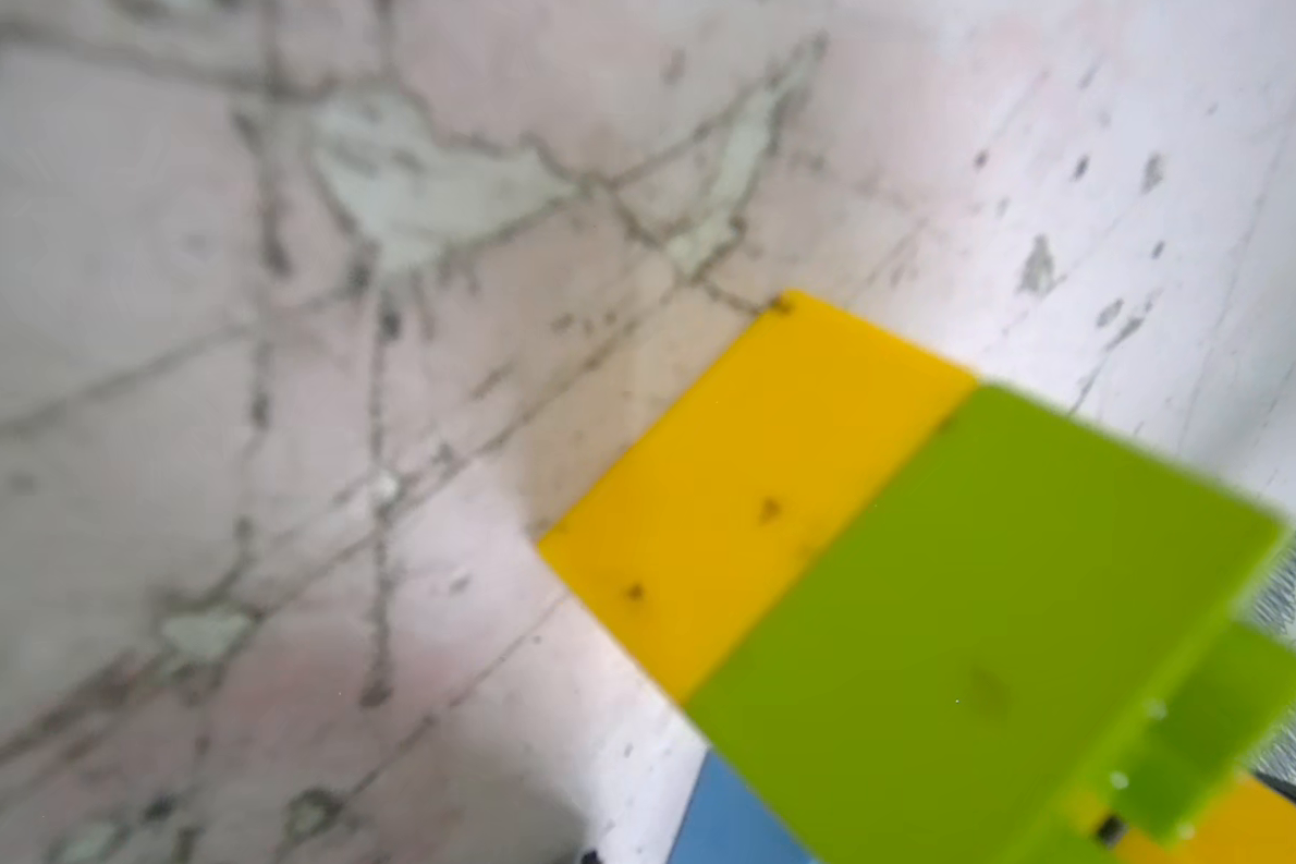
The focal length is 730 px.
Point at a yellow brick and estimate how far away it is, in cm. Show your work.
Position in the image: (781, 442)
Opposite edges: (607, 627), (881, 330)
Apparent span = sqrt((881 - 607)^2 + (627 - 330)^2) = 404 px
Actual span ≈ 3.1 cm
Depth = focal length * actual span / apparent span = 730 * 3.1 / 404 = 5.6 cm
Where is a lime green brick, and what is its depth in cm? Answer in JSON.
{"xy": [933, 709], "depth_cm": 4.3}
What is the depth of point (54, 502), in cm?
3.9
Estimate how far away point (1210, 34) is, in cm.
8.9
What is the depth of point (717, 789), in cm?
10.3
